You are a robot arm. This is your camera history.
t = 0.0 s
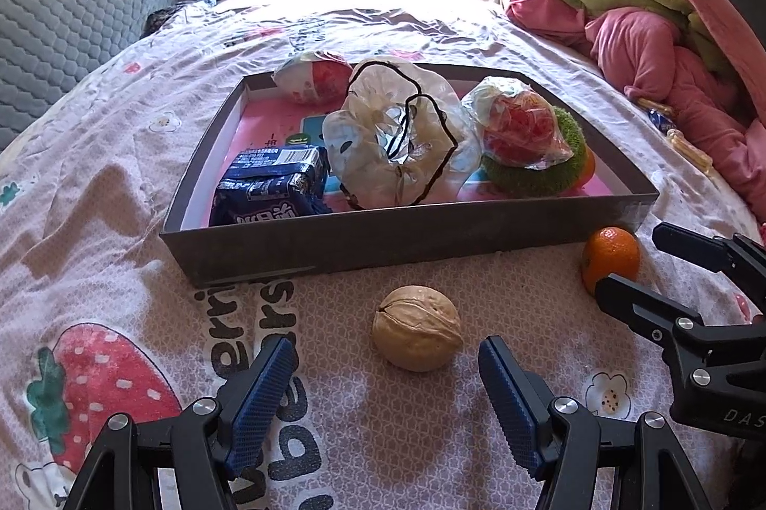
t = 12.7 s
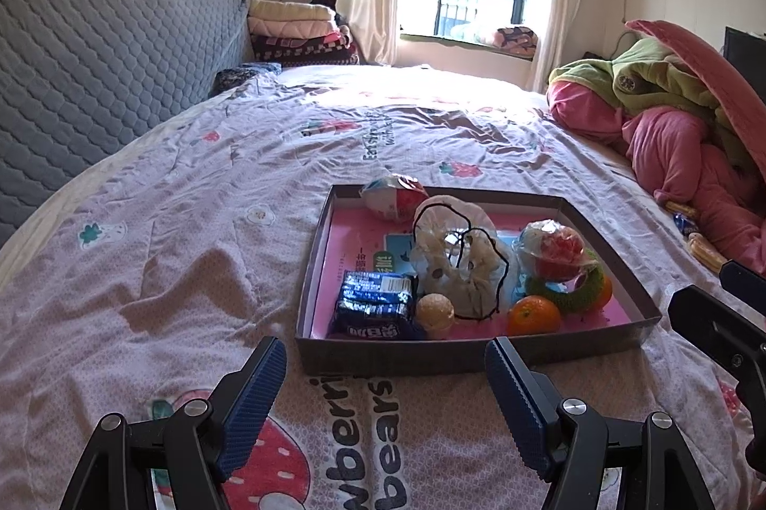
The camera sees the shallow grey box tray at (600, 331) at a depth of 20.4 cm.
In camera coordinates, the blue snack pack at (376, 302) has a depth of 22.3 cm.
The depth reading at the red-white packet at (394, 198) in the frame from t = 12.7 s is 33.3 cm.
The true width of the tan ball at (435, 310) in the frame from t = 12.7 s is 2.6 cm.
